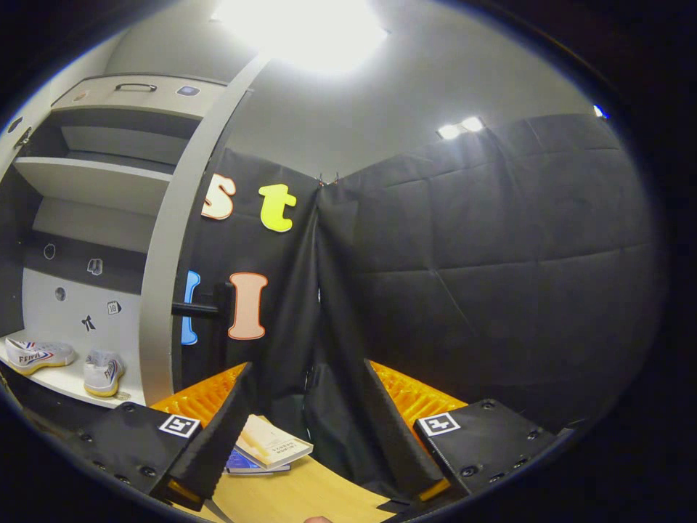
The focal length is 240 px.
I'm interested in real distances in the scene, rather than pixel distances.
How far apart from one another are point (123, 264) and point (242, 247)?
1.951ft

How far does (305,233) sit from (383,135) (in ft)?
2.749

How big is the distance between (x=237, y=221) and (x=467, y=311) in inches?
37.93

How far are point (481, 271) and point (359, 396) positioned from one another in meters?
0.690

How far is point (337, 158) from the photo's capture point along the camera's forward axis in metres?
1.284

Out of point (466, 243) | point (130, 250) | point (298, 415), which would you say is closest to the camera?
point (130, 250)

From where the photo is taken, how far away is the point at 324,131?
3.762 ft

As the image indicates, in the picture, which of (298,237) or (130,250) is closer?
(130,250)

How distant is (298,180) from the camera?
3.909ft

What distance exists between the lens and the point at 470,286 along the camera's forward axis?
531 mm

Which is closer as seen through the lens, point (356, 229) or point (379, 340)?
point (379, 340)

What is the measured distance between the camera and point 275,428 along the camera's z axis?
1.798 ft

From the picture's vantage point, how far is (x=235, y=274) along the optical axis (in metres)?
0.911

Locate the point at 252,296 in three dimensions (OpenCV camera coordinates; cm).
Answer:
(-42.2, 17.8, 95.4)

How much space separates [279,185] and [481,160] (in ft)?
3.114

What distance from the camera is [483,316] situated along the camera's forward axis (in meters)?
0.485

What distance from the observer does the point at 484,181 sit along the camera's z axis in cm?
55.8

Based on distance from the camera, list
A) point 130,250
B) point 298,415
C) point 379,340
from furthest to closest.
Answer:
point 298,415, point 379,340, point 130,250

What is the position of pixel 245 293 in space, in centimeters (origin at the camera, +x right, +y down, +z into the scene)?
(-44.8, 15.8, 93.3)

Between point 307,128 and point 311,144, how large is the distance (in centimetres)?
11.9

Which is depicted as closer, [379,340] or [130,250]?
[130,250]

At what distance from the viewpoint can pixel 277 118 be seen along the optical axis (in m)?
0.988

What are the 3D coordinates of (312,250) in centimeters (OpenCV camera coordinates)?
(-17.6, -6.3, 113.3)
